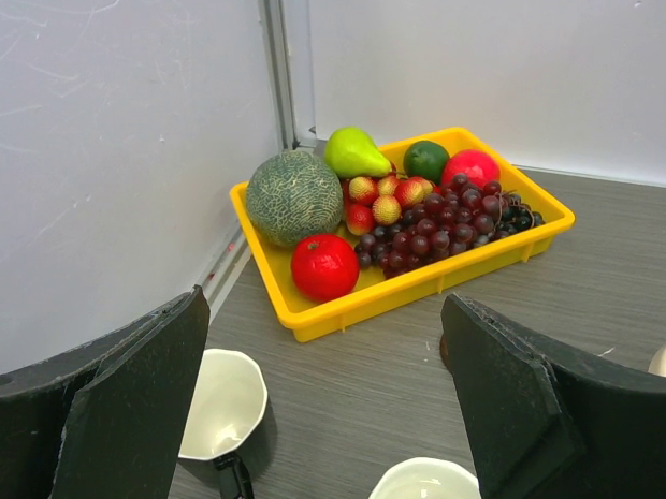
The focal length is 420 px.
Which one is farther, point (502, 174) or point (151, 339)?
point (502, 174)

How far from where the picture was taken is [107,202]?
0.401 meters

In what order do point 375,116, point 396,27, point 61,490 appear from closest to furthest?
point 61,490 → point 396,27 → point 375,116

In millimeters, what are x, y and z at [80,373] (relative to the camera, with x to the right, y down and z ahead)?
(-46, 23, 76)

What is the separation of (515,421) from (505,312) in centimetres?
41.1

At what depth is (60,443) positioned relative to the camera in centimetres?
6.7

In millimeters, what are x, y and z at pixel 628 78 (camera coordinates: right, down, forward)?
(407, -235, 572)

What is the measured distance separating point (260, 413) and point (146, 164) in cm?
29.1

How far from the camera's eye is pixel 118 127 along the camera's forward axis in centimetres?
39.8

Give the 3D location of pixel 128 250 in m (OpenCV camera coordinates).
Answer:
(-0.213, 0.001, 0.439)

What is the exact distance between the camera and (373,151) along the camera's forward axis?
0.528m

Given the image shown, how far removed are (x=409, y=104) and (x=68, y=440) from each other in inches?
27.45

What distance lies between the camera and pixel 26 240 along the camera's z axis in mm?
328

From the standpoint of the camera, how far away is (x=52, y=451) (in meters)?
0.065

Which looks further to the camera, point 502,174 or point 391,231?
point 502,174

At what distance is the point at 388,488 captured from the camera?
257mm

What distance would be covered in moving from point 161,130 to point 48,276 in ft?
0.629

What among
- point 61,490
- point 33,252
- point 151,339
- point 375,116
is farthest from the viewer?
point 375,116

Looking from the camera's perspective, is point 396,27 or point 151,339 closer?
point 151,339

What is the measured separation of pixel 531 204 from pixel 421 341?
243 millimetres

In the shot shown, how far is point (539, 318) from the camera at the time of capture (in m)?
0.466

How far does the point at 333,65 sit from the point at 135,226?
0.419 m

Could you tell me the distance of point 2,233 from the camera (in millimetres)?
309
